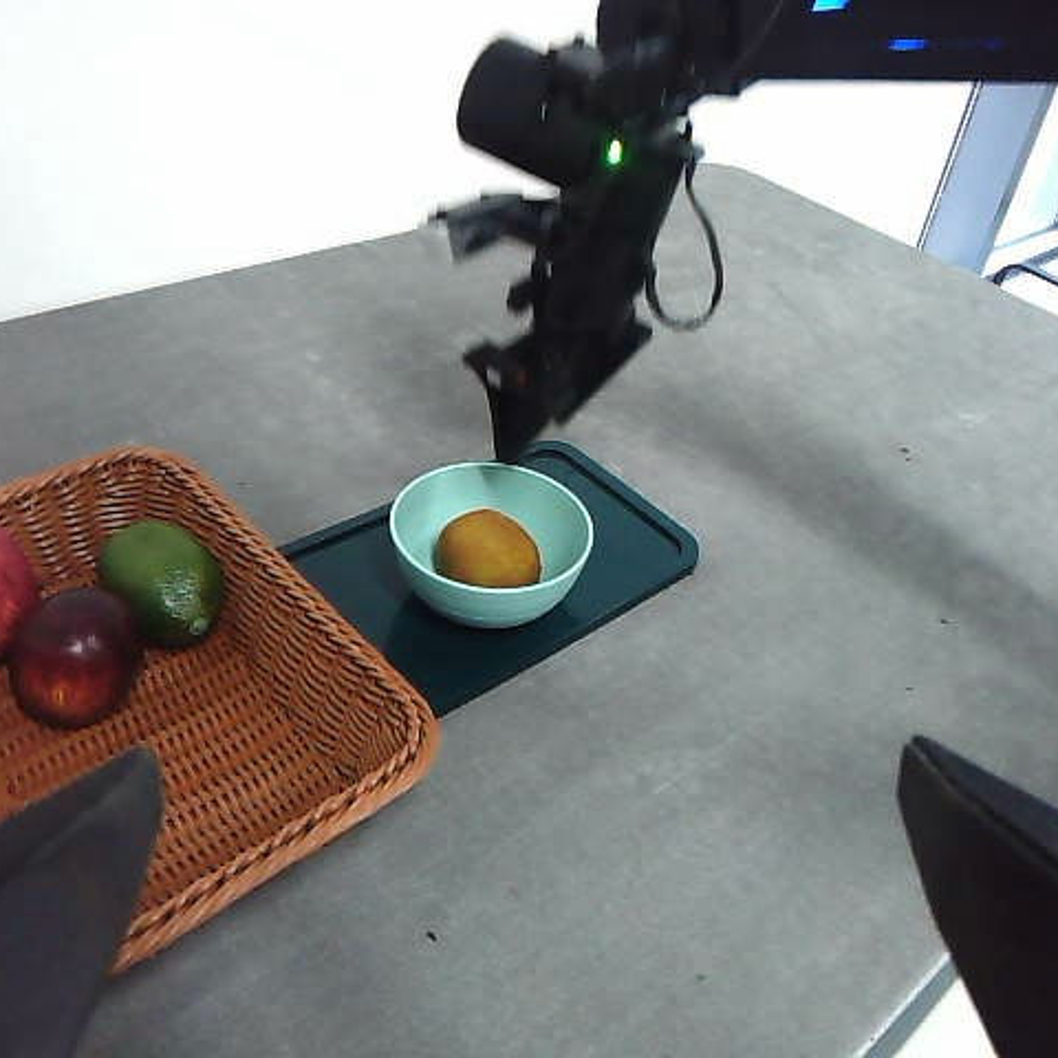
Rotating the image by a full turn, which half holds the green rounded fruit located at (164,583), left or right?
left
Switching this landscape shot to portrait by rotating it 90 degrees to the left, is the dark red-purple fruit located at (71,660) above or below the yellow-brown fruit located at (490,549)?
below
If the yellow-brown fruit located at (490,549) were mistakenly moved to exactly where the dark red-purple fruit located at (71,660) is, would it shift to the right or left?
left
